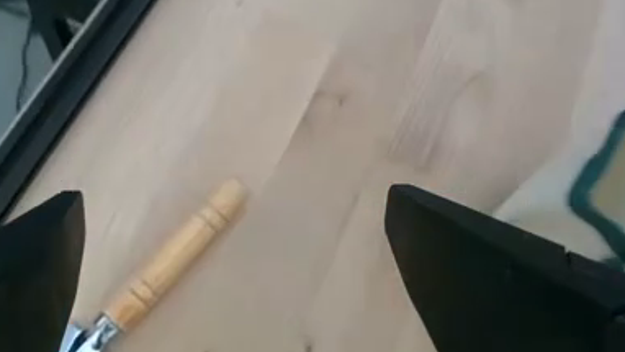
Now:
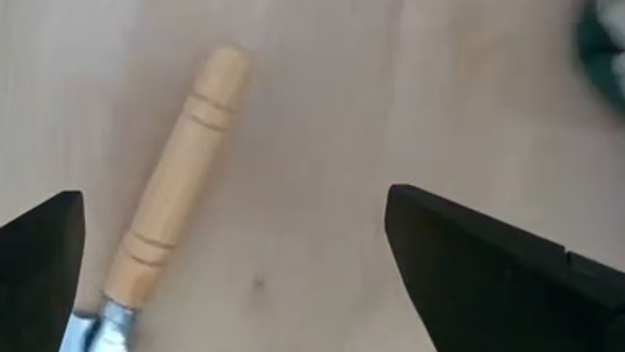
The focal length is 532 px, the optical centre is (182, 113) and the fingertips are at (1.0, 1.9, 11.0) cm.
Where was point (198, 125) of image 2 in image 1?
[203, 220]
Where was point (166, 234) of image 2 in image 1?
[157, 283]
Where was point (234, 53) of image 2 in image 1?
[238, 185]
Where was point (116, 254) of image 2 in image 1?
[119, 287]
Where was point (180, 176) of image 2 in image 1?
[180, 247]
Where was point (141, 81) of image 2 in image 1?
[177, 188]
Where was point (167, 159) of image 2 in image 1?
[175, 235]
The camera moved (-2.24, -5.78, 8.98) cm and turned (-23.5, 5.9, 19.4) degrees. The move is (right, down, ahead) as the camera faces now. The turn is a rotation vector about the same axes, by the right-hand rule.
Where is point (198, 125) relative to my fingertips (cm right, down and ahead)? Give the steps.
In image 1: (203, 220)
Lens distortion: small
Without the rotation = (203, 220) rotated by (23.5, -5.9, -19.4) degrees = (146, -1)
Parallax in y = -1 - 125 = -126 px
Pixels from centre = -1 - 113 = -114 px
Depth = (focal length × move down - pixels from centre × move ahead) / parallax = (532 × (-5.78) - (-114) × 8.98) / (-126) = (-3074.96 - (-1023.72)) / (-126) = -2051.24 / (-126) = 16.3 cm
Right of the camera = (x - centre x) × depth / focal length = (198 - 182) × 16.3 / 532 = 0.5 cm
Down from the camera = (y - centre y) × depth / focal length = (125 - 113) × 16.3 / 532 = 0.4 cm
Offset = (right, down, depth) - fingertips = (0.5, 0.4, 16.3) - (1.0, 1.9, 11.0) = (-0.5, -1.5, 5.3) cm
Would the fingertips close on that exact spot? no
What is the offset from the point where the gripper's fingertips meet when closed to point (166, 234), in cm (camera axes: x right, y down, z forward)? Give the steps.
In image 1: (157, 283)
Lens distortion: small
Without the rotation = (157, 283) rotated by (23.5, -5.9, -19.4) degrees = (124, 71)
Parallax in y = 71 - 234 = -163 px
Pixels from centre = 71 - 113 = -42 px
Depth = (focal length × move down - pixels from centre × move ahead) / parallax = (532 × (-5.78) - (-42) × 8.98) / (-163) = (-3074.96 - (-377.16)) / (-163) = -2697.8 / (-163) = 16.6 cm
Right of the camera = (x - centre x) × depth / focal length = (166 - 182) × 16.6 / 532 = -0.5 cm
Down from the camera = (y - centre y) × depth / focal length = (234 - 113) × 16.6 / 532 = 3.8 cm
Offset = (right, down, depth) - fingertips = (-0.5, 3.8, 16.6) - (1.0, 1.9, 11.0) = (-1.5, 1.9, 5.6) cm
Would the fingertips close on that exact spot? no
